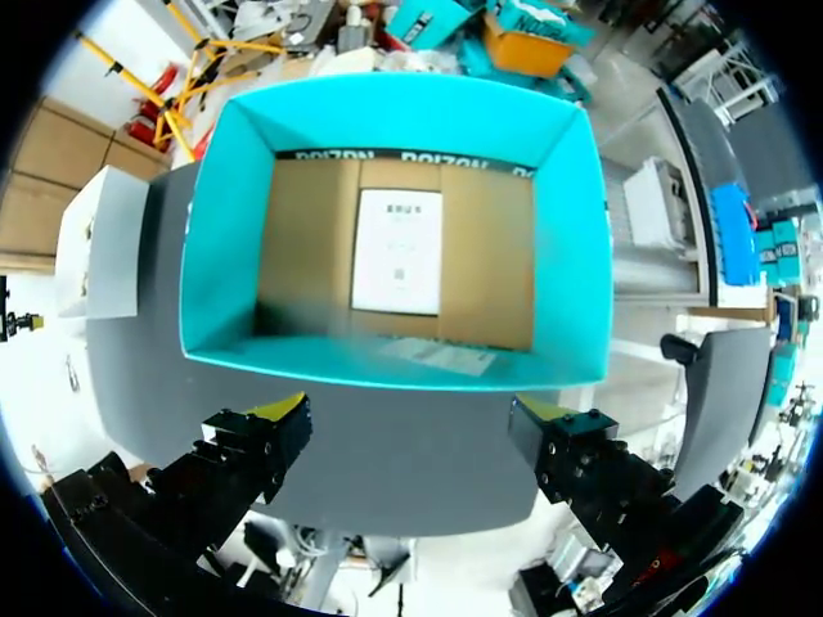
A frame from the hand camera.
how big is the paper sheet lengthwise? approx. 0.163 m
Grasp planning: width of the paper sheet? approx. 0.111 m
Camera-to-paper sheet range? approx. 0.345 m
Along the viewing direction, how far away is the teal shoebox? approx. 0.243 m
